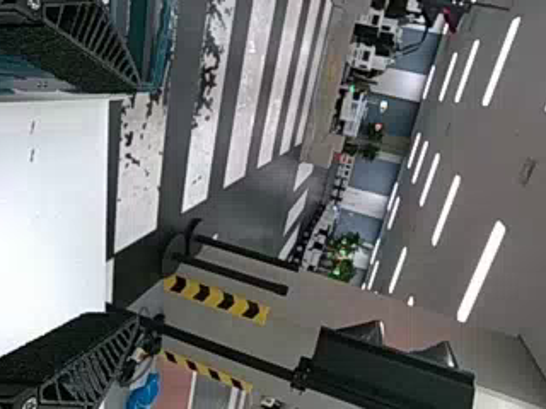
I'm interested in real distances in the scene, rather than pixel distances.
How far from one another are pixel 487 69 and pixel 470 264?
3.667 metres

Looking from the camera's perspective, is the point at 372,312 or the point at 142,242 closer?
the point at 142,242

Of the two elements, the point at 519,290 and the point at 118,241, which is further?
the point at 519,290

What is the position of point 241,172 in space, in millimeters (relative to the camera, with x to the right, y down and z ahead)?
(-316, -320, 3755)

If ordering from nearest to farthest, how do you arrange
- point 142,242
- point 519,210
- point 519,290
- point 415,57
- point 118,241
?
1. point 118,241
2. point 142,242
3. point 519,290
4. point 519,210
5. point 415,57

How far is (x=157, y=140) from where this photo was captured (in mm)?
2126

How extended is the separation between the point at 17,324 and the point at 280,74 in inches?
155.03

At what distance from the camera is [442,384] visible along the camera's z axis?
1618mm

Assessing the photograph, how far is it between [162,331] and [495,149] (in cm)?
453.9

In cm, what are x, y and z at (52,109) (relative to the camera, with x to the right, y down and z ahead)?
(-29.0, -12.5, 48.8)

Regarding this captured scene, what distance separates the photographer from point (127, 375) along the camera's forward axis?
8.052 feet

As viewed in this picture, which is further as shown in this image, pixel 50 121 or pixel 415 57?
pixel 415 57

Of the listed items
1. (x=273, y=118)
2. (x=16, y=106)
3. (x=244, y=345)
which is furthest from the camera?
(x=273, y=118)

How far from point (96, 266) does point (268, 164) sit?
4.083 meters

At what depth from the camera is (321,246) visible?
10.407m

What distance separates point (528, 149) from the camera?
367.6 cm

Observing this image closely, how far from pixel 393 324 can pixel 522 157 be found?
7.911 feet

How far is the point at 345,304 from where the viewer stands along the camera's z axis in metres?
2.869

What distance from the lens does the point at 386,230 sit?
12.823 meters

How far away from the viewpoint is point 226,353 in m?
1.759

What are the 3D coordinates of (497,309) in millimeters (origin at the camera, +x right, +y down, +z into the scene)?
(2074, 971, 3357)

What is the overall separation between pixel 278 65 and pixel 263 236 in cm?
251.4

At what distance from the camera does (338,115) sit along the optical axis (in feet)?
28.853
